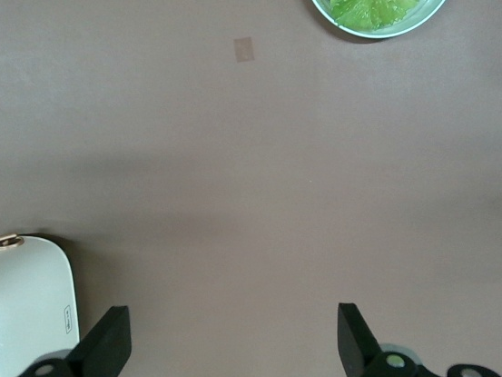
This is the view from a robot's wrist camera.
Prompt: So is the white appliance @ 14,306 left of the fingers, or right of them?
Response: left

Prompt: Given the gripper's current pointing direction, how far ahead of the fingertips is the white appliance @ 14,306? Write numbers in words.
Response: twenty-three centimetres

